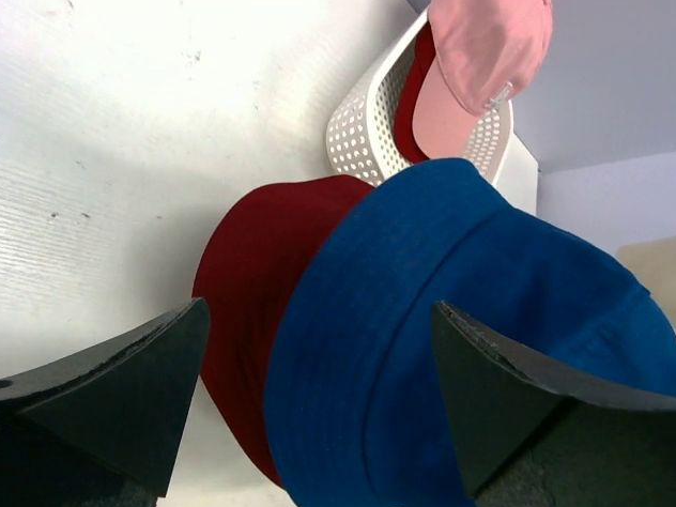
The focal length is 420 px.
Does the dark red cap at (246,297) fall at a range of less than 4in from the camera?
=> No
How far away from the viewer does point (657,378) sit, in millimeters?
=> 165mm
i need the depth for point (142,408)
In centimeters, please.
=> 9.7cm
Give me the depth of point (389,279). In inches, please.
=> 7.6in
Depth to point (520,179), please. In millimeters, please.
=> 891mm
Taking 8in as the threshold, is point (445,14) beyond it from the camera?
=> Yes
